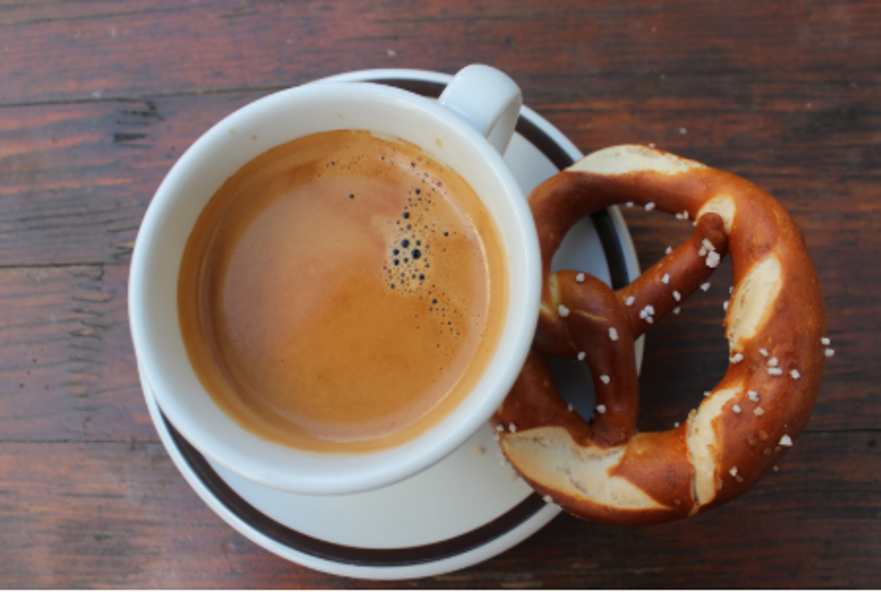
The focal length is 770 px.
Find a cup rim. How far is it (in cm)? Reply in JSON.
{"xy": [427, 447], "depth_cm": 17.0}
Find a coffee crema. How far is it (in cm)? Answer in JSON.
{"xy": [343, 292], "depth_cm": 20.3}
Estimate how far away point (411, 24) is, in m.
0.267
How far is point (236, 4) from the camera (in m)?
0.270
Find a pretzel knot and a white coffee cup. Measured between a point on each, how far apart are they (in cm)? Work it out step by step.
Pretzel knot: at (628, 311), depth ≈ 21.5 cm
White coffee cup: at (286, 120), depth ≈ 18.8 cm
Difference in the image plane ≈ 10.2 cm
Depth difference = 21.5 − 18.8 = 2.7 cm
Straight-line distance = √(difference in the image plane² + depth difference²) = √(10.2² + 2.7²) = 10.6 cm
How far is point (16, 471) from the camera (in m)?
0.265
